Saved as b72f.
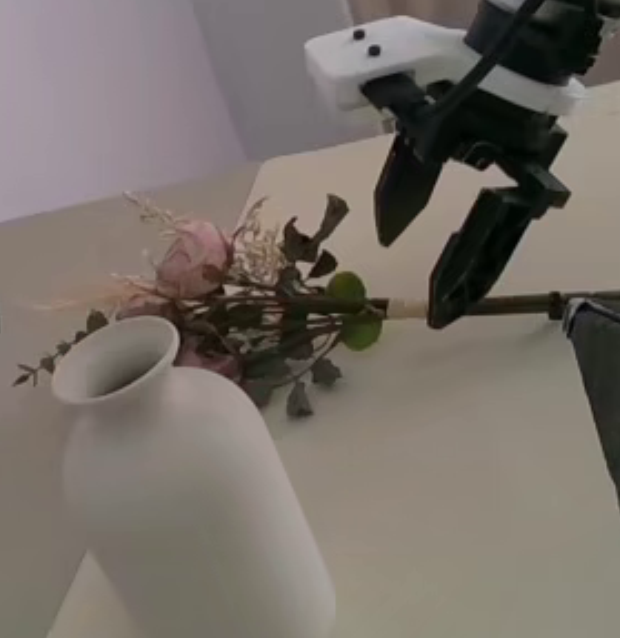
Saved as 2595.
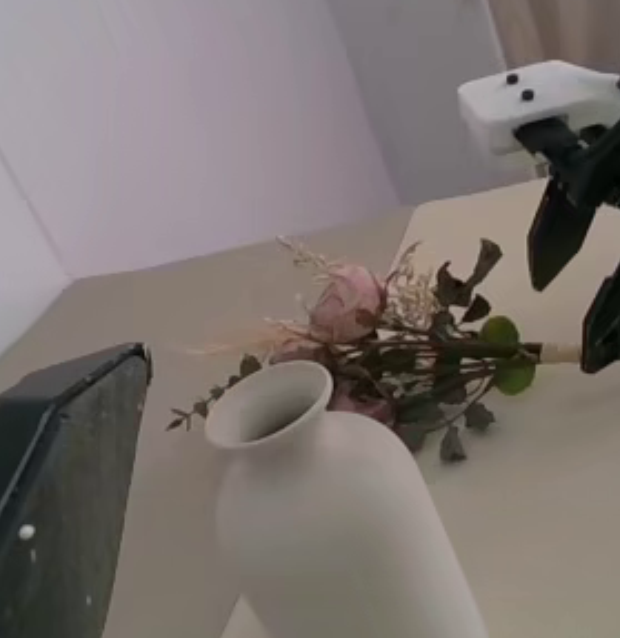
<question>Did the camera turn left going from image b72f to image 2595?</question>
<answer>yes</answer>
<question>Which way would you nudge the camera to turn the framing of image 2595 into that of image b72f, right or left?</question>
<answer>right</answer>
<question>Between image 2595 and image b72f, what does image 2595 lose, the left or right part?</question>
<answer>right</answer>
